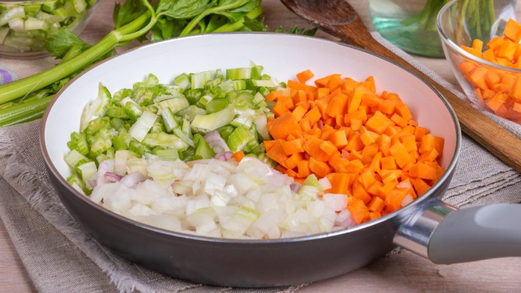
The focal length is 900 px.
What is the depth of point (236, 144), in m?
0.621
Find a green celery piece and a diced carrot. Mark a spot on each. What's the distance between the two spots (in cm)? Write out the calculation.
Green celery piece: at (164, 141), depth ≈ 62.1 cm
Diced carrot: at (284, 126), depth ≈ 62.1 cm
Difference in the image plane ≈ 8.4 cm
Depth difference = 62.1 - 62.1 = 0.0 cm
Distance = sqrt(difference in the image plane^2 + depth difference^2) = sqrt(8.4^2 + 0.0^2) = 8.4 cm
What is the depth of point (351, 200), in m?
0.565
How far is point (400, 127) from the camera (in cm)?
62.7
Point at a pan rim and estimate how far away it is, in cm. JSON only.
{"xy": [255, 241], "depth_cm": 48.7}
